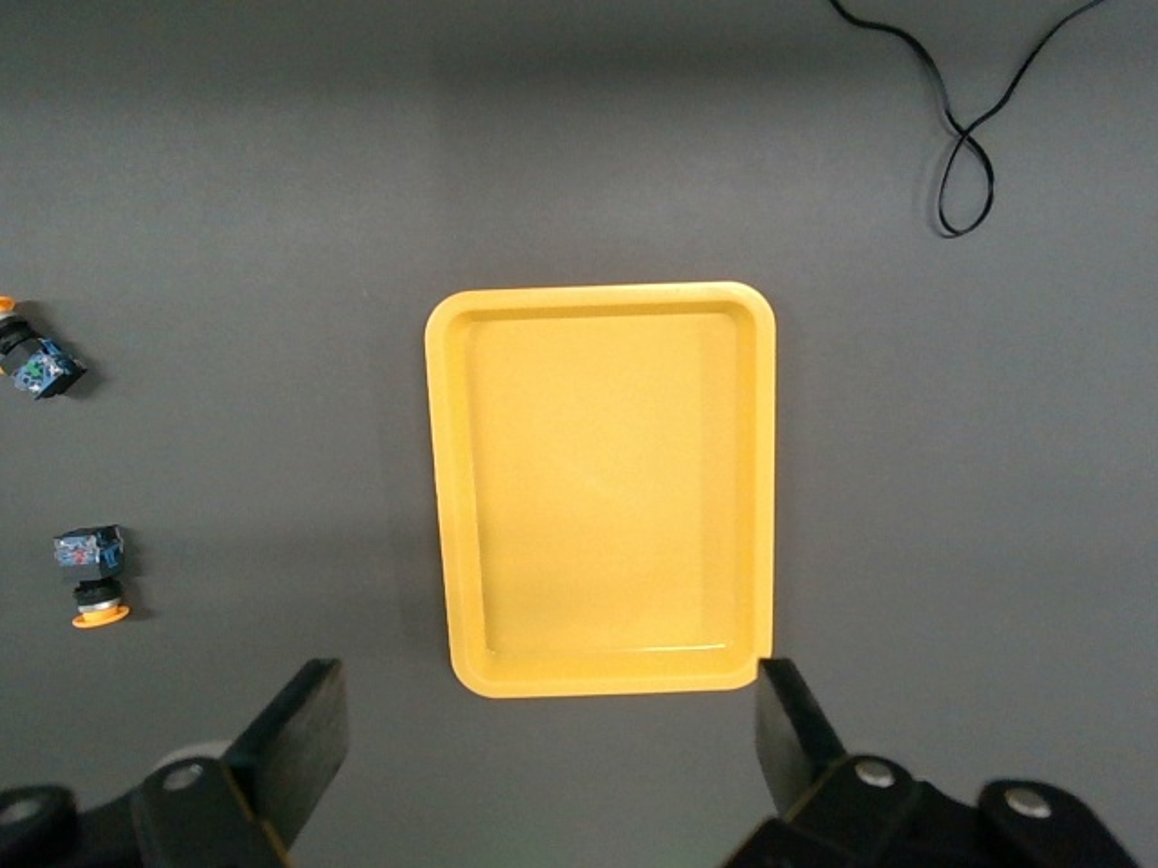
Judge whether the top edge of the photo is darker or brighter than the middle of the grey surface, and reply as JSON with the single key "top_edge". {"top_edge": "darker"}
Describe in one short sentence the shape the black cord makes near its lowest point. The black cord crosses over itself to form a narrow loop.
Find the true width of the yellow tray seen at column 601, row 490. Give it in mm. Approx. 264 millimeters
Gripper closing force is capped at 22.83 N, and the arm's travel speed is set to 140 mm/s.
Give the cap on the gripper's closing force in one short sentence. The gripper's closing force is capped at 22.83 N.
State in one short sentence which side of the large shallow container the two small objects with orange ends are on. The two small objects are to the left of the yellow tray.
